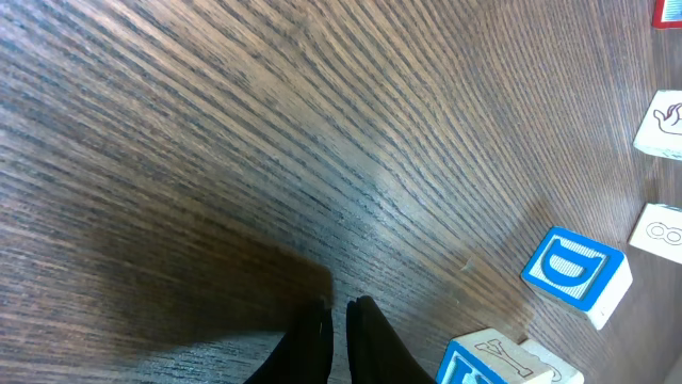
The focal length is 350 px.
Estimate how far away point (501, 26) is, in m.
0.099
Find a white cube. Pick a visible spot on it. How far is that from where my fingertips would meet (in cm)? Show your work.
Where the fingertips would meet: pixel (339, 315), depth ~ 9.5 cm
White cube: pixel (659, 134), depth ~ 17.4 cm
Ahead = object depth - fingertip depth = 17.4 - 9.5 = 7.9 cm
Right of the fingertips ~ 16.1 cm
Down from the fingertips ~ -6.3 cm
Total distance = sqrt(ahead**2 + right**2 + down**2) = sqrt(7.9**2 + 16.1**2 + (-6.3)**2) = 19.0 cm
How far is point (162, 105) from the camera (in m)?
0.061
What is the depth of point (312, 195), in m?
0.084
